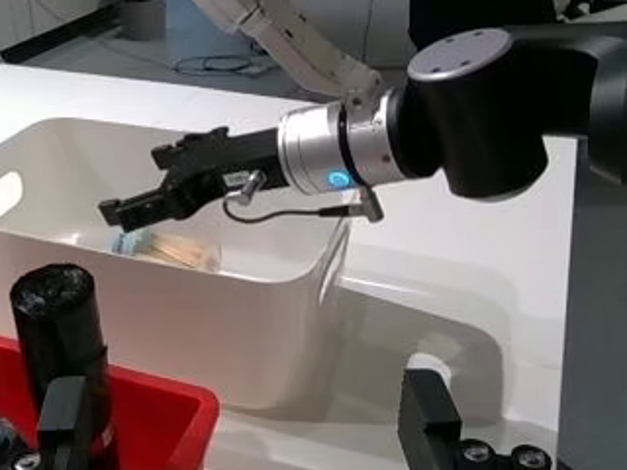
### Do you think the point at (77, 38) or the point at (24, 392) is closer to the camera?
It's the point at (24, 392).

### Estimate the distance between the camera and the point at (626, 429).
About 1.50 meters from the camera.

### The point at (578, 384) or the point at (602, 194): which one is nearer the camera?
The nearer one is the point at (578, 384).

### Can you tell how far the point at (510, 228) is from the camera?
Its depth is about 0.77 meters.

